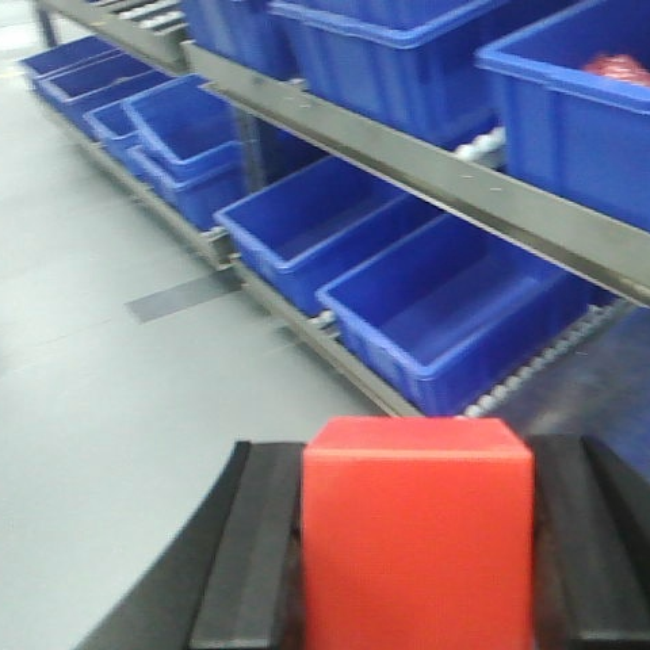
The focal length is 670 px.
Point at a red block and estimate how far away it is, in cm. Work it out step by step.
Location: (419, 504)
Opposite edges: (302, 534), (531, 534)
Apparent size = 531 - 302 = 229 px
Actual size ≈ 3.2 cm
Distance from the camera = focal length × actual size / apparent size = 670 × 3.2 / 229 = 9.4 cm
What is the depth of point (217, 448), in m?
1.623
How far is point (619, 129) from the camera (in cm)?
65.9
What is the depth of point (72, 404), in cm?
180.5
